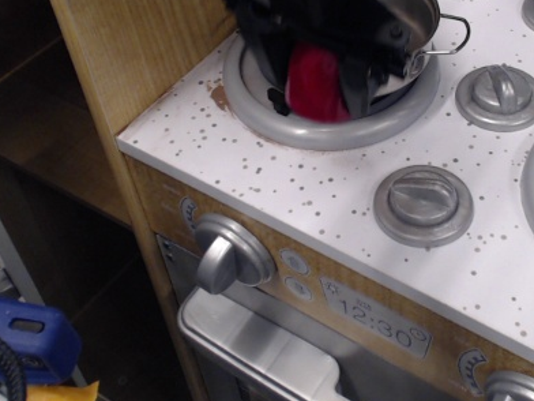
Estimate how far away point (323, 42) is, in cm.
38.8
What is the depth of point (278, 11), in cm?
37.1
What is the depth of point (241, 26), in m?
0.396
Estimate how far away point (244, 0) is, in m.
0.393
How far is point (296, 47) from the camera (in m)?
0.435
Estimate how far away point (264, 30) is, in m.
0.394
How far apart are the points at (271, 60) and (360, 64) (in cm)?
6.5
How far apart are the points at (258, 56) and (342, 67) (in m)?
0.058
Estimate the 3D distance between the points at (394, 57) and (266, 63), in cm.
7.8
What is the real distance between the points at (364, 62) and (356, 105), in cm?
3.8
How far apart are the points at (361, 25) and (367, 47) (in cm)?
1.2
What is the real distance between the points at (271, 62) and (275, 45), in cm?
0.9
